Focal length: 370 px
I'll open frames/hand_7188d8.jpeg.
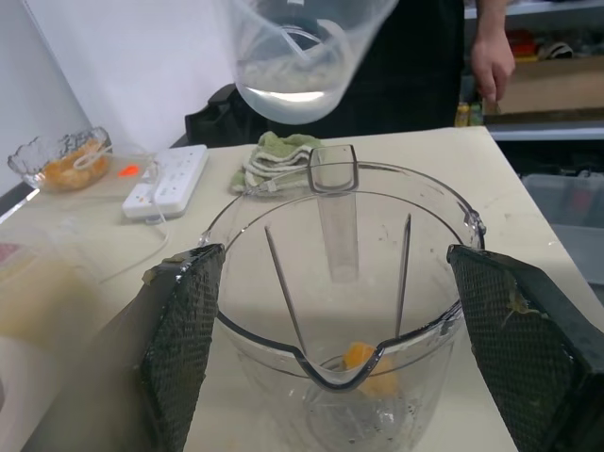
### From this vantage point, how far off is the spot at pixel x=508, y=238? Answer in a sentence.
Relative to the camera, the spot at pixel x=508, y=238 sits at a depth of 0.410 m.

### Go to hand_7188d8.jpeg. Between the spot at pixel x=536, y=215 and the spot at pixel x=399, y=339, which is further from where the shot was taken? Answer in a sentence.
Of the two, the spot at pixel x=399, y=339 and the spot at pixel x=536, y=215, the farther is the spot at pixel x=536, y=215.

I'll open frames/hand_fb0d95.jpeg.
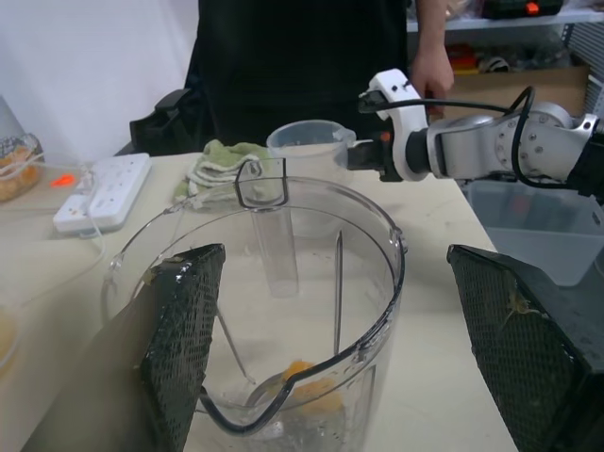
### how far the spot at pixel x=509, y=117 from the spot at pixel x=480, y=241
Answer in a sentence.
The Euclidean distance from the spot at pixel x=509, y=117 to the spot at pixel x=480, y=241 measures 0.154 m.

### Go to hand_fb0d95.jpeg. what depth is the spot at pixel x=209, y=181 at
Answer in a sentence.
The depth of the spot at pixel x=209, y=181 is 0.550 m.

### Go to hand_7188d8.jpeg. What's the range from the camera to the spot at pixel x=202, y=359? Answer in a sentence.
The camera is separated from the spot at pixel x=202, y=359 by 0.082 m.

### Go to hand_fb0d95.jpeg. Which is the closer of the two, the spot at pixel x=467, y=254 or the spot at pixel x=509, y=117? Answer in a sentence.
Looking at the spot at pixel x=467, y=254 and the spot at pixel x=509, y=117, the camera sits closer to the spot at pixel x=467, y=254.

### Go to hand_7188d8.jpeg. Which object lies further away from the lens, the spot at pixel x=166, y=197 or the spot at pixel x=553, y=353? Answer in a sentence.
Of the spot at pixel x=166, y=197 and the spot at pixel x=553, y=353, the one farther from the camera is the spot at pixel x=166, y=197.

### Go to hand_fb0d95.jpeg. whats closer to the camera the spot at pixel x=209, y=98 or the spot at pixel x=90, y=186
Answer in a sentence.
Of the spot at pixel x=209, y=98 and the spot at pixel x=90, y=186, the lower depth value goes to the spot at pixel x=90, y=186.

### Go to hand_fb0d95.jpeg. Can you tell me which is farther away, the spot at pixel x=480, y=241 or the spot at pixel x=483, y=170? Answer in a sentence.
Out of the spot at pixel x=480, y=241 and the spot at pixel x=483, y=170, the one further from the camera is the spot at pixel x=480, y=241.

